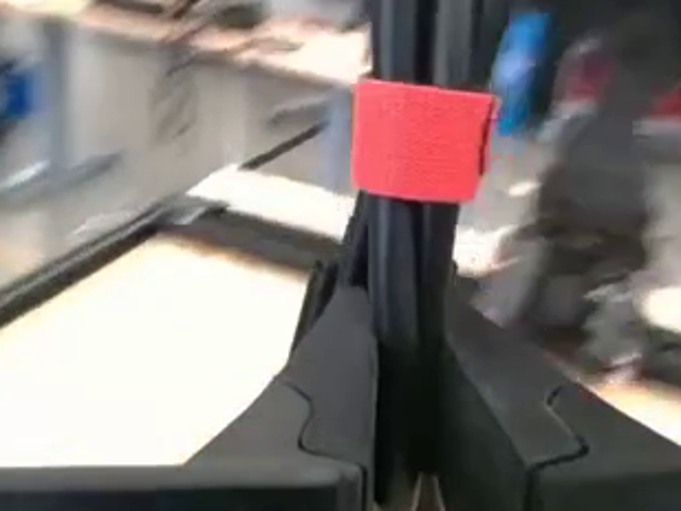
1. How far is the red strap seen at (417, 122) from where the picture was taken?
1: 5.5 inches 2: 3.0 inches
2
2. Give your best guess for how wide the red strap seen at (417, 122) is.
0.6 inches
